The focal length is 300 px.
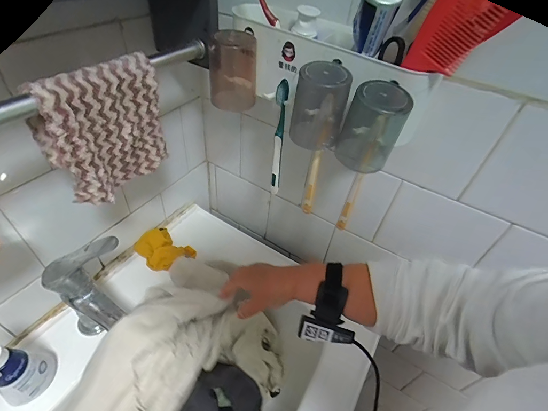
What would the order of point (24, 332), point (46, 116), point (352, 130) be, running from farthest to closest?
point (24, 332) → point (352, 130) → point (46, 116)

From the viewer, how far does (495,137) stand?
367 millimetres

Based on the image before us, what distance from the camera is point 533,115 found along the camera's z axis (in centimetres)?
33.3

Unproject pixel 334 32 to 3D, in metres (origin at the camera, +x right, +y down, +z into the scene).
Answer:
(0.077, -0.221, 0.385)

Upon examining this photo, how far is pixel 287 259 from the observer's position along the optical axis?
644 mm

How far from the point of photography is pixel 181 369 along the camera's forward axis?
15.45 inches

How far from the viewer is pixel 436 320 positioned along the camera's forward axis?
0.325 m

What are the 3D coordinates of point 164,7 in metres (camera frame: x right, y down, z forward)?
(-0.149, -0.270, 0.409)

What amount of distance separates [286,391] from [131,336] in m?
0.318

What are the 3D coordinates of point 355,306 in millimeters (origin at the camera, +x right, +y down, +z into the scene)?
(104, 129, 382)

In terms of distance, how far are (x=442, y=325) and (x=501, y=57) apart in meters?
0.293

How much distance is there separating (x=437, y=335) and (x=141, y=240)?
21.44 inches

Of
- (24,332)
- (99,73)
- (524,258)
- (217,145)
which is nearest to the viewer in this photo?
(99,73)

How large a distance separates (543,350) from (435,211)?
263 mm

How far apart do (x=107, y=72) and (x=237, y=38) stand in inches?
5.99

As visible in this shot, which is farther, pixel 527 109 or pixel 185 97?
pixel 185 97

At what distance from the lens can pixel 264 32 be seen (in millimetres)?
366

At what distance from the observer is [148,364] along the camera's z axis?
0.380 m

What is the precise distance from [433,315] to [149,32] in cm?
53.1

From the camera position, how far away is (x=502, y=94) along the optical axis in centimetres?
34.7

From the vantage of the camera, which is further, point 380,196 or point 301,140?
point 380,196

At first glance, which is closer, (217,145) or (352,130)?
(352,130)

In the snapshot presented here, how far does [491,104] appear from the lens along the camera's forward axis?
340 millimetres
